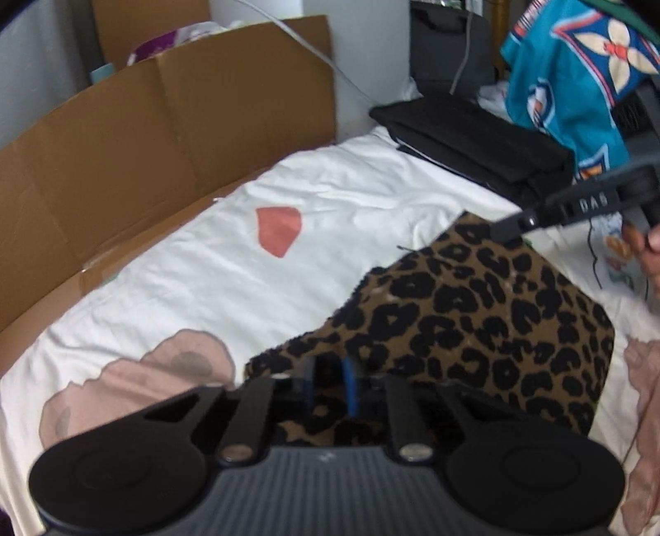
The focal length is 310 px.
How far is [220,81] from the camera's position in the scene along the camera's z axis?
0.293m

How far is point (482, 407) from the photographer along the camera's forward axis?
7.4 cm

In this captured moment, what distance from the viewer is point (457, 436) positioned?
0.210 feet

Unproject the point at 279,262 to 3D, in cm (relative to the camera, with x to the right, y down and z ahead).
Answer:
(-4.3, -2.5, 27.7)

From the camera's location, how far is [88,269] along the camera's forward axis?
32.9 centimetres

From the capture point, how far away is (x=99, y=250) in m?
0.336

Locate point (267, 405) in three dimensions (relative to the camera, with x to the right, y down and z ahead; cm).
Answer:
(-1.7, 3.2, 7.9)

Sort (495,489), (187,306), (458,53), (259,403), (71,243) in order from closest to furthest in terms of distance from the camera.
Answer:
1. (495,489)
2. (259,403)
3. (187,306)
4. (71,243)
5. (458,53)

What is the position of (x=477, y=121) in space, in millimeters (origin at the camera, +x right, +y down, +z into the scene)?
(231, -259, 374)

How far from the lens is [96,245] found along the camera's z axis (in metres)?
0.330

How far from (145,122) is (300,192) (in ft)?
0.708

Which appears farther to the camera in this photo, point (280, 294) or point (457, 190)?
point (457, 190)

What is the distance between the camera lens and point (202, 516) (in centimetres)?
4.0

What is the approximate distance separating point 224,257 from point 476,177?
300 millimetres

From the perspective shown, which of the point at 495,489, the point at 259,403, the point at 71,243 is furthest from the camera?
the point at 71,243

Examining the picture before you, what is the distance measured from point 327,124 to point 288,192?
17.1cm

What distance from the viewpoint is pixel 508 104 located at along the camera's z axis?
407mm

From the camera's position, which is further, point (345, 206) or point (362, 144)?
point (362, 144)

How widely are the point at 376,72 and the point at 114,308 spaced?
0.506 meters

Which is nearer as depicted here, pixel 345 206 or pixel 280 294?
pixel 280 294

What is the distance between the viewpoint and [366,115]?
0.451m

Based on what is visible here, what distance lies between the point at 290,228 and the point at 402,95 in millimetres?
388

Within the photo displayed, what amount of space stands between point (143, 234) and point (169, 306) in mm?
177
